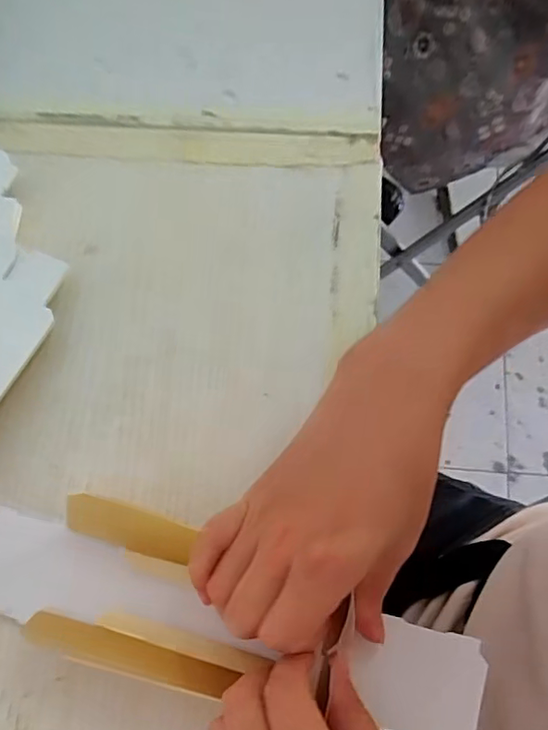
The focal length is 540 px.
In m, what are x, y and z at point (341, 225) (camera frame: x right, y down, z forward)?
(0.031, -0.066, 0.362)

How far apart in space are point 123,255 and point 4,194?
76 millimetres

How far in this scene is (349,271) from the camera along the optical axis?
1.141 feet

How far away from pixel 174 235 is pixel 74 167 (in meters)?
0.076

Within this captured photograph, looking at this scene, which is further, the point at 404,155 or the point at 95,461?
the point at 404,155

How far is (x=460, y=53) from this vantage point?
768 mm

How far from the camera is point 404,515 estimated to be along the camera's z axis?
0.658ft

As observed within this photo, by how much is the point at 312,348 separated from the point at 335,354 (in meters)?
0.013

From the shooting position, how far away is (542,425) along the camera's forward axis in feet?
4.121

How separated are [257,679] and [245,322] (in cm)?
19.7

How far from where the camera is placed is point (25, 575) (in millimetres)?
226

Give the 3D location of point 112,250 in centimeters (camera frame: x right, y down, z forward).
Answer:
(-9.8, -5.8, 33.8)

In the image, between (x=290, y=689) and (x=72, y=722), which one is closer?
(x=290, y=689)

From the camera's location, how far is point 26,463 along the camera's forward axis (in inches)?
10.10

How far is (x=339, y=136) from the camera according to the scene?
39.5 centimetres

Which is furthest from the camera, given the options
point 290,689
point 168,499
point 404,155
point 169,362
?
point 404,155

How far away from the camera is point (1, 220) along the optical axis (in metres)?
0.327

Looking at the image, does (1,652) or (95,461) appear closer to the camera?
(1,652)

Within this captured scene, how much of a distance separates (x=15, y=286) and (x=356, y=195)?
202mm

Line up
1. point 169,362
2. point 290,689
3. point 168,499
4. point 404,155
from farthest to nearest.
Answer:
point 404,155, point 169,362, point 168,499, point 290,689

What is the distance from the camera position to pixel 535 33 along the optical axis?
2.518ft

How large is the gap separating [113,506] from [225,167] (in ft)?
0.738

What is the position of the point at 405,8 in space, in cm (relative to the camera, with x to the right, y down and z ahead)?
(11.7, -33.7, 76.1)
